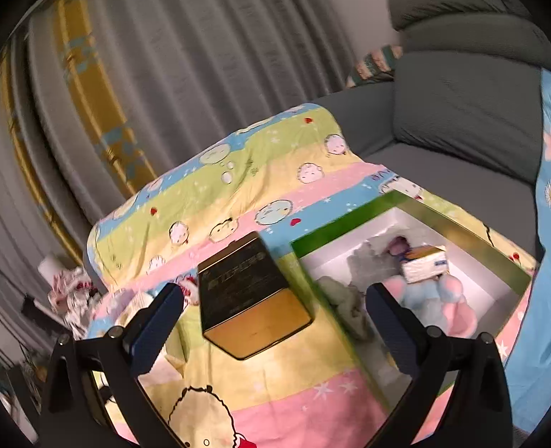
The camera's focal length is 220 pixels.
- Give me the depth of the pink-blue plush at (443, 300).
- 15.5 centimeters.
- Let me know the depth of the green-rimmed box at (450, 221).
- Somewhere near 21.4 centimeters.
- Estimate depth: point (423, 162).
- I'd say 50.2 centimeters.
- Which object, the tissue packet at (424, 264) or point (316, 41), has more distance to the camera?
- Point (316, 41), it's more distant.
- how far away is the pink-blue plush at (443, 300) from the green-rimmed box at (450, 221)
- approx 11.5 centimeters
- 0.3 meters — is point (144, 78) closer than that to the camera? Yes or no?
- no
